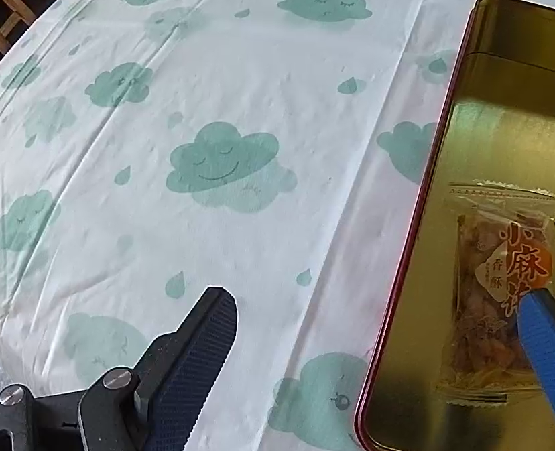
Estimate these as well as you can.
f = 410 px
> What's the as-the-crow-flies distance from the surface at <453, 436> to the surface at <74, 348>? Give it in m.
That's roughly 0.195m.
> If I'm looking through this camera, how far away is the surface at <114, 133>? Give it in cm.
Its depth is about 26.4cm.
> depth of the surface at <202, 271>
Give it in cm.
Depth: 20.7cm.
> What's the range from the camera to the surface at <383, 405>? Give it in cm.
It's about 15.9cm away.
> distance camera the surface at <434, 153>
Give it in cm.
It's about 15.2cm away.
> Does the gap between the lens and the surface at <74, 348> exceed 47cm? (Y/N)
N
